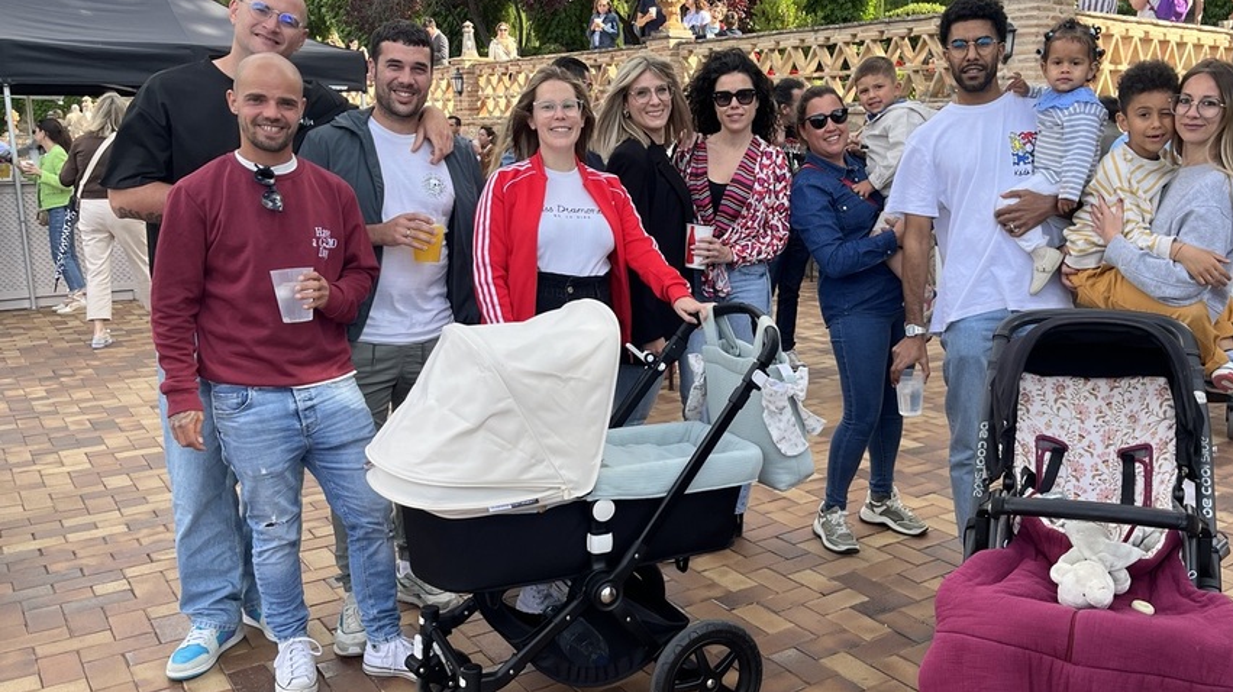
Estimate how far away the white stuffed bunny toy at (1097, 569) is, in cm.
252.7
